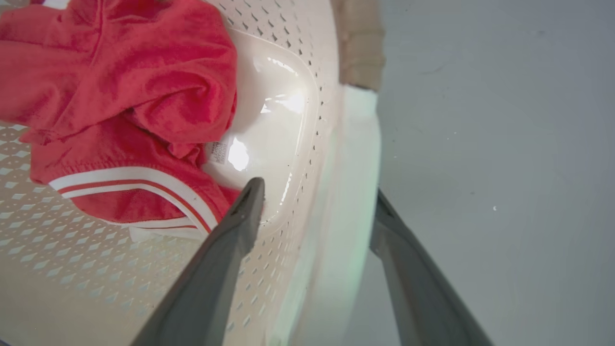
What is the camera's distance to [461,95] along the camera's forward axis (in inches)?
7.57

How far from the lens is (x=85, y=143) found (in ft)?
0.56

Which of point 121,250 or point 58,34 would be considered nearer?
point 58,34

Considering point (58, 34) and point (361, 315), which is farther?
point (361, 315)

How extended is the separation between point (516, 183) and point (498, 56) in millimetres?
107

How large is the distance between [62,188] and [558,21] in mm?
398

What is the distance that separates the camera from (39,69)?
15.2cm

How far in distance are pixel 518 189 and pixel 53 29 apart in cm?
37.4

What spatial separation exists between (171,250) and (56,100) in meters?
0.14

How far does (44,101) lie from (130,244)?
0.13 m

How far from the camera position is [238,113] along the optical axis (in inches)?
8.94

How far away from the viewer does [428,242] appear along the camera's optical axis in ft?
0.73

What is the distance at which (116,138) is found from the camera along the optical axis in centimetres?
18.2

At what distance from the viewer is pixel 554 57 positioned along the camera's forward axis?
176 millimetres

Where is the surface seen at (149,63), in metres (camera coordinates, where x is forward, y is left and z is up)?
(0.168, 0.111, 0.077)

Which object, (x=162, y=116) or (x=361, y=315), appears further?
(x=361, y=315)

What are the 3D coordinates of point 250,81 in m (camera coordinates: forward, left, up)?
(0.219, 0.050, 0.082)

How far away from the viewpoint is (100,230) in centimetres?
21.0

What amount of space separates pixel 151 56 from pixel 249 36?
0.08m

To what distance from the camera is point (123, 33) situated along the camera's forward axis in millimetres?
159

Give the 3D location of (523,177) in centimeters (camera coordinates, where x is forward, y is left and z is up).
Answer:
(19.7, -18.8, -0.6)
